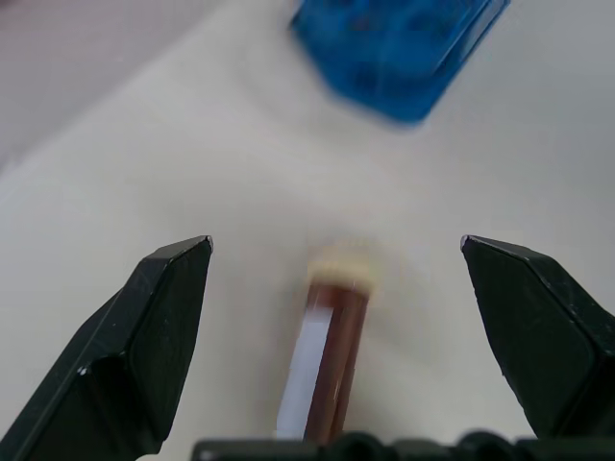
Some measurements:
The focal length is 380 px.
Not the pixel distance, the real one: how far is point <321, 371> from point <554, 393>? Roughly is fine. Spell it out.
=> nine centimetres
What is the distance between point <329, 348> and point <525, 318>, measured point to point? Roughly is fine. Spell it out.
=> nine centimetres
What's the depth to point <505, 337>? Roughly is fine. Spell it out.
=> eight centimetres
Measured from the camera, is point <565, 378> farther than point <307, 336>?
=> nope
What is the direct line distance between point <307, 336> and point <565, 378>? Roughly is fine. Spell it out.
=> ten centimetres
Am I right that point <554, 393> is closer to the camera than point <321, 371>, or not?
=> yep
